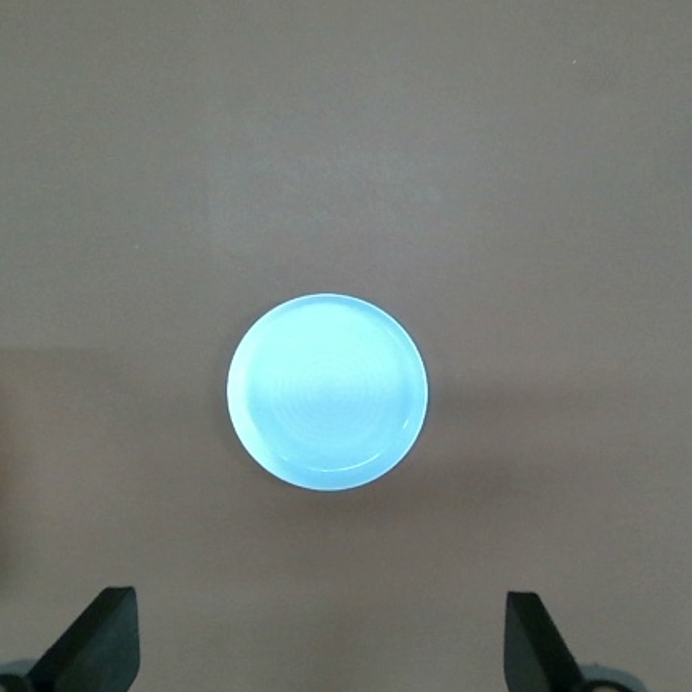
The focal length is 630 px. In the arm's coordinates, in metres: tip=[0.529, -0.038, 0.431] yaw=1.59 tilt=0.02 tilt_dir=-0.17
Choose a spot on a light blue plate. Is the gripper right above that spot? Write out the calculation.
Light blue plate: at (326, 376)
Where the gripper would land: (354, 381)
Offset right in the picture ~ -0.027 m
Offset up in the picture ~ 0.005 m
Picture right, in the arm's axes = (cos(yaw), sin(yaw)) = (cos(1.59), sin(1.59)) = (-0.019, 1.000)
Picture up, in the arm's axes = (-sin(yaw), cos(yaw)) = (-1.000, -0.019)
Move = offset right * picture right + offset up * picture up = -0.027 * (-0.019, 1.000) + 0.005 * (-1.000, -0.019) = (-0.004, -0.027) m
Target = tip + move = (0.529, -0.038) + (-0.004, -0.027) = (0.525, -0.065) m
Distance to move = sqrt((-0.004)**2 + (-0.027)**2) = 0.027 m
Lined up (within 0.02 m)? 0.027 >= 0.02, so no
